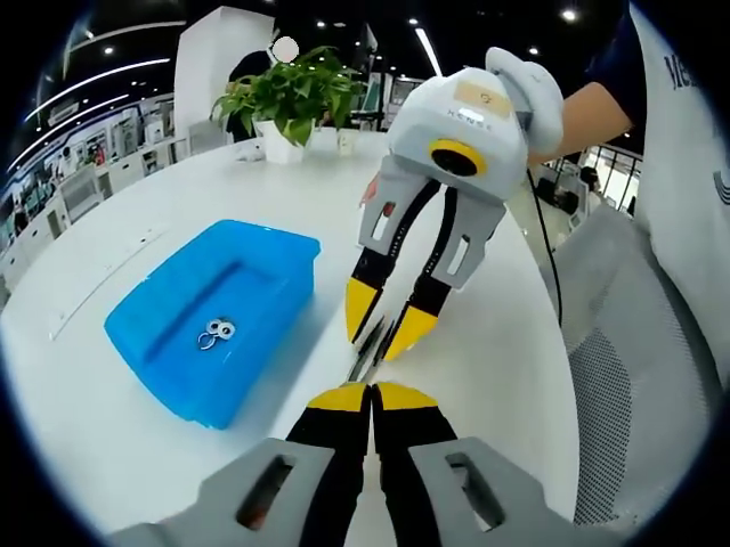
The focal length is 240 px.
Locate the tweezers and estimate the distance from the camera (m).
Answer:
(364, 354), 0.178 m

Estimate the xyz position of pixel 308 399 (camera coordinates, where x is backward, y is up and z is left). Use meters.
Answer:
(-0.145, -0.084, 0.042)

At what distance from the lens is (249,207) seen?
0.356 m

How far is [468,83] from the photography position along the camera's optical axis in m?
0.072

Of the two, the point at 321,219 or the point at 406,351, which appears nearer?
the point at 406,351

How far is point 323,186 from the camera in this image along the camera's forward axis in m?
0.459

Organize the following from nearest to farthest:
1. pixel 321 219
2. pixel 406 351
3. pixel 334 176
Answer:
pixel 406 351
pixel 321 219
pixel 334 176

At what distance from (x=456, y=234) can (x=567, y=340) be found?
241mm

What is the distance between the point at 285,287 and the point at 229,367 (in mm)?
70

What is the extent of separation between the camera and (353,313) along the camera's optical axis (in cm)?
16.2

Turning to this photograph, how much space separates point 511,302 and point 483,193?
182 millimetres

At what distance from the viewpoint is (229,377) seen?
0.115 m

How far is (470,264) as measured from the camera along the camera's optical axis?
0.468ft

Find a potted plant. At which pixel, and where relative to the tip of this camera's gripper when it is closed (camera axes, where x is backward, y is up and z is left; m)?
(297,91), offset (-0.278, 0.458, 0.161)

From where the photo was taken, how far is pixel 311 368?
0.164 meters

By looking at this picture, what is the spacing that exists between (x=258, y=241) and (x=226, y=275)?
2.20 inches

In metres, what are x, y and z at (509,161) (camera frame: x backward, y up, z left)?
(-0.080, 0.048, -0.058)

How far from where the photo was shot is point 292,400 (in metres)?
0.142

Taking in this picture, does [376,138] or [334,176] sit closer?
[334,176]
